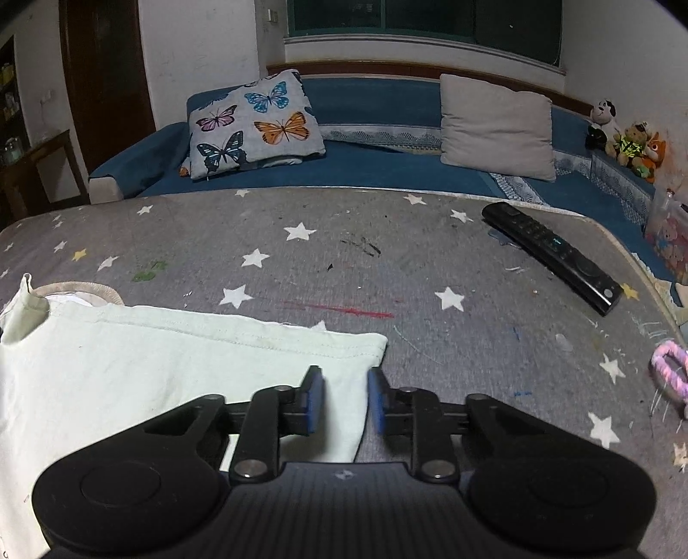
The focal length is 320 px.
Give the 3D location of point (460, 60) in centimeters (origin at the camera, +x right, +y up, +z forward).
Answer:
(80.9, 164.7, 165.8)

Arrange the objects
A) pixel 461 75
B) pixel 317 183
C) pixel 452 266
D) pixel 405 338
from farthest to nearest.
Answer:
1. pixel 461 75
2. pixel 317 183
3. pixel 452 266
4. pixel 405 338

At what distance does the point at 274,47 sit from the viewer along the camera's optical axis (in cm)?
157.8

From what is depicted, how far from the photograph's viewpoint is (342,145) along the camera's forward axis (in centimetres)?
150.2

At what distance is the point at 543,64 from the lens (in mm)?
1557

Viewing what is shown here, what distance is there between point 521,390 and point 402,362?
7.6 centimetres

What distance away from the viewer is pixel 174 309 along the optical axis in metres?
0.217

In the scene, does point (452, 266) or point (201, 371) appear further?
point (452, 266)

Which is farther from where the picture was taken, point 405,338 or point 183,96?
point 183,96

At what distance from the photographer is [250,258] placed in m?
0.260

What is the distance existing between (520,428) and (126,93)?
2587mm

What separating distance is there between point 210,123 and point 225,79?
519 millimetres

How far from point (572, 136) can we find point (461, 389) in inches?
72.60

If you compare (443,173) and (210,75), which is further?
(210,75)

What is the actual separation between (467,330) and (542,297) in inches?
3.26

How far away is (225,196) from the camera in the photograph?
1.168ft

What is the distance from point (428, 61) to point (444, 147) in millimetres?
978

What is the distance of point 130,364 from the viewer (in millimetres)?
175

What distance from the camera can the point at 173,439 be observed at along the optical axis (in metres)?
0.061

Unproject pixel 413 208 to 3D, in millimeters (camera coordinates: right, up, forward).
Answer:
(72, 93, 320)

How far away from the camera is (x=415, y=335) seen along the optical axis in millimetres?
196

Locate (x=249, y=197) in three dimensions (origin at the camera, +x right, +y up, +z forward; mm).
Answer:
(-111, 117, 350)

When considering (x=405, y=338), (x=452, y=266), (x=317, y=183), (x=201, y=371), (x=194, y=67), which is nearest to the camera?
(x=201, y=371)
